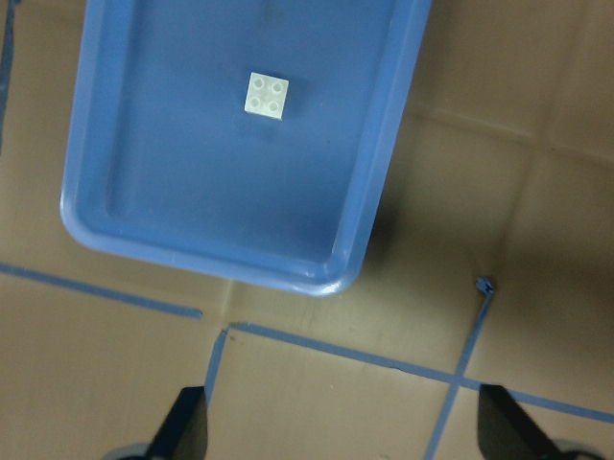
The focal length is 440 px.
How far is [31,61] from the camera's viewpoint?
393 mm

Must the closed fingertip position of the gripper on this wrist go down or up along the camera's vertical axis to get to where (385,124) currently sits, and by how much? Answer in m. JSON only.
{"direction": "up", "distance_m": 0.145}

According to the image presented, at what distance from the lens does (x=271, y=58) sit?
0.38m

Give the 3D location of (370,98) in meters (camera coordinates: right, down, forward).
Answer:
(0.052, -0.115, 0.390)

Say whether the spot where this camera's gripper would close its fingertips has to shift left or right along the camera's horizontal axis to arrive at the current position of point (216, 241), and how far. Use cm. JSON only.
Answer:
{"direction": "left", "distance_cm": 10.0}

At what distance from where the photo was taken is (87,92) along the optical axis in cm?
34.5

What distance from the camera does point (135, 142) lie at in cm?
39.2

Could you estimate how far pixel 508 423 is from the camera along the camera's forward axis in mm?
123

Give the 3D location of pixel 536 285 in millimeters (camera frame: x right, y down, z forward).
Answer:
(223, 55, 439)

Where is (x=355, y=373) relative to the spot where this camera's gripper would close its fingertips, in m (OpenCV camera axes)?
(0.033, 0.088, 0.290)

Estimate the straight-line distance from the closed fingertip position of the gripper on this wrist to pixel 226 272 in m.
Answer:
0.23

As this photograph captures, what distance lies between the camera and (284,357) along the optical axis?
17.57 inches

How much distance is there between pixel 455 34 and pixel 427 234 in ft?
0.59

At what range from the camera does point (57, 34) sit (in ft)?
1.27

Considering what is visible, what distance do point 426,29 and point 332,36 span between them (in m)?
0.08

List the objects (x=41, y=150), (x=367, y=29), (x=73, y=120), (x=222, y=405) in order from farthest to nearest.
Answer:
(x=222, y=405)
(x=41, y=150)
(x=367, y=29)
(x=73, y=120)

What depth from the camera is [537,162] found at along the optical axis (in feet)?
1.36

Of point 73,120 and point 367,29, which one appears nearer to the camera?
point 73,120

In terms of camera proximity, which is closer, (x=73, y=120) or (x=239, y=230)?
(x=73, y=120)

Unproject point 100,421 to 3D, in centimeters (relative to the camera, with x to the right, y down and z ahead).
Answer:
(-22.0, 20.0, 46.1)

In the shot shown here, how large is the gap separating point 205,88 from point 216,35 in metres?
0.04

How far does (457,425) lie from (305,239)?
25.6 centimetres

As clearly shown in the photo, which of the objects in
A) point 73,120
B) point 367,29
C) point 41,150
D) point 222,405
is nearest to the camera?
point 73,120

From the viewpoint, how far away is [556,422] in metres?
0.47

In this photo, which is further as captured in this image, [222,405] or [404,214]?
[222,405]

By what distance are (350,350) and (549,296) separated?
0.20 metres

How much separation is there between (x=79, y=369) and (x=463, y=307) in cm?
39.3
